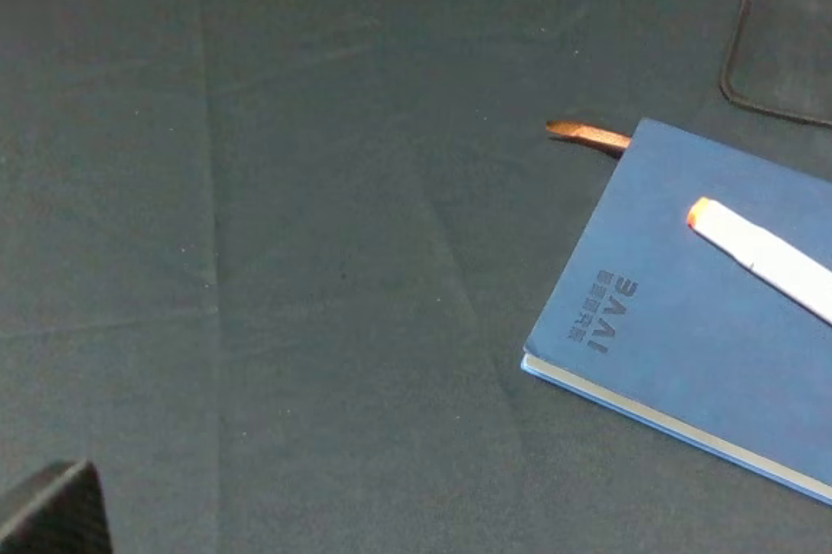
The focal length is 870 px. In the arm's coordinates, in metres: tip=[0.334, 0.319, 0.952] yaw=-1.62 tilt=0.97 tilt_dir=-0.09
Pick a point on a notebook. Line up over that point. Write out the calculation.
Notebook: pixel (690, 353)
Spot straight below the gripper: below the picture
Offset right in the picture: about 0.116 m
Offset up in the picture: about 0.139 m
Picture right, in the arm's axes = (cos(yaw), sin(yaw)) = (cos(-1.62), sin(-1.62)) = (-0.049, -0.999)
Picture up, in the arm's axes = (-sin(yaw), cos(yaw)) = (0.999, -0.049)
Move = offset right * picture right + offset up * picture up = 0.116 * (-0.049, -0.999) + 0.139 * (0.999, -0.049) = (0.133, -0.123) m
Target = tip + move = (0.334, 0.319) + (0.133, -0.123) = (0.467, 0.196) m
Length of the move = sqrt(0.133^2 + (-0.123)^2) = 0.181 m
Lined up to begin with (within 0.02 m)? 0.181 >= 0.02, so no
